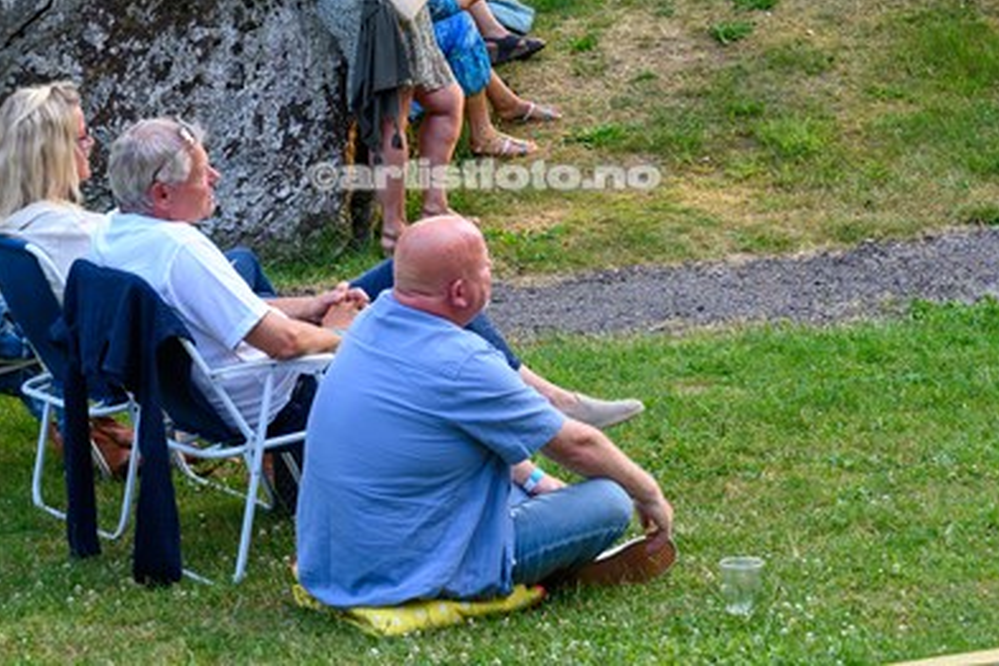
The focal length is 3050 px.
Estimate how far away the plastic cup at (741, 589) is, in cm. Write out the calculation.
Endpoints: (741, 555), (741, 616)
Real span ≈ 13.0 cm
Span in the image = 616 − 555 = 61 px
Distance from the camera = focal length × real span ÷ span in the image = 3050 × 13.0 ÷ 61 = 650.0 cm
